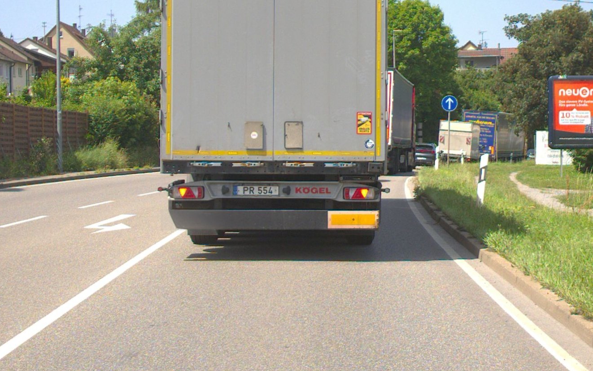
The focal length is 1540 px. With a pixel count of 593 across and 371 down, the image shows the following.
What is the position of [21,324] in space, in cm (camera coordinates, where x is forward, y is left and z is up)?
(1198, 213, -107)

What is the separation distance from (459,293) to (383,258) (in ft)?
12.3

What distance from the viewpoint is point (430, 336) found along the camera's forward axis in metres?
11.3

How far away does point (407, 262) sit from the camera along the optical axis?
690 inches

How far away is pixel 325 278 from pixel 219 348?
16.4ft

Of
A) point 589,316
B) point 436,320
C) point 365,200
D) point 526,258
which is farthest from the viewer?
point 365,200

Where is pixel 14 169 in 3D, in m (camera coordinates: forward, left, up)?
(42.29, 7.73, 0.44)

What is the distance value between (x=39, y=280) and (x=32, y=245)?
4496mm

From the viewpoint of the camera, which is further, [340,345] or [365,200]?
[365,200]

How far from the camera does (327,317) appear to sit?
1244 centimetres

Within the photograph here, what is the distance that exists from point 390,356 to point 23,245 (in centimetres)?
996

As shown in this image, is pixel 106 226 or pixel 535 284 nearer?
pixel 535 284

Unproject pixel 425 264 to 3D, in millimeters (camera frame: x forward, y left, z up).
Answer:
(17241, -1448, -875)

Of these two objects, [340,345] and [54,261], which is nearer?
[340,345]

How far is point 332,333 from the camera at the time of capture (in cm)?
1148

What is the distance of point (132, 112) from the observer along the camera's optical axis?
57311 millimetres

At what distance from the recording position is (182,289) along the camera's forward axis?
14.5 meters

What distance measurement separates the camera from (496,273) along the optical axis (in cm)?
1621

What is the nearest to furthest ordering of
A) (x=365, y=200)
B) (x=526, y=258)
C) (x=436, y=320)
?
(x=436, y=320) < (x=526, y=258) < (x=365, y=200)

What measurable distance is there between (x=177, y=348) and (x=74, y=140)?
39.4 meters

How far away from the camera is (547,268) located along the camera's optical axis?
14.1 meters

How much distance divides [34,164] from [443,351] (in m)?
35.1

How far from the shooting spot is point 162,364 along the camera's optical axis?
10.0 m
